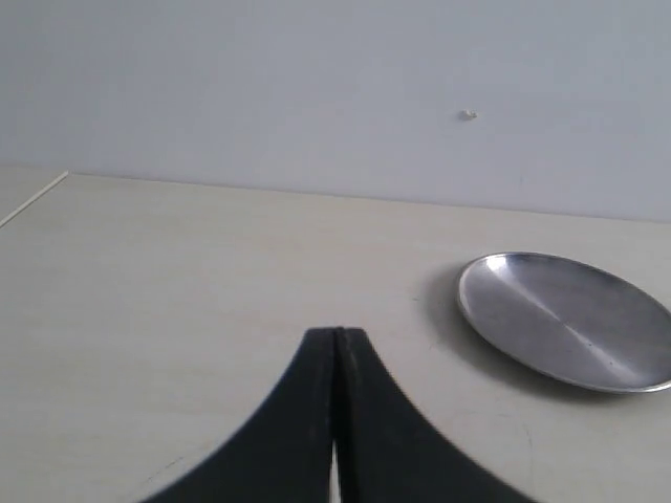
The plate seen at x=570, y=320 has a depth from the camera of 49.0 centimetres.
Straight-line distance, point x=68, y=281 to point x=157, y=320: 10.8 centimetres.
Looking at point x=639, y=243 and point x=68, y=281, what sits nearer the lens is point x=68, y=281.
The depth of point x=617, y=198 is 69.6 centimetres.
Point x=587, y=356 lies at roughly 44.3 centimetres from the camera.
